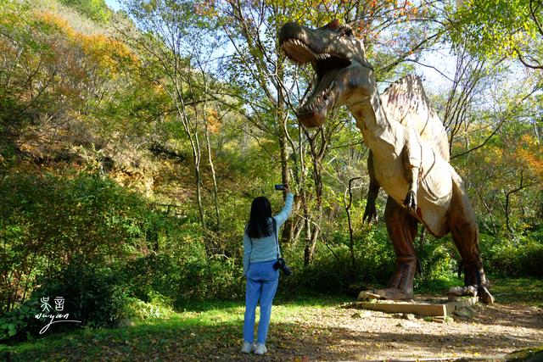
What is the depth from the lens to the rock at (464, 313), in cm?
603.9
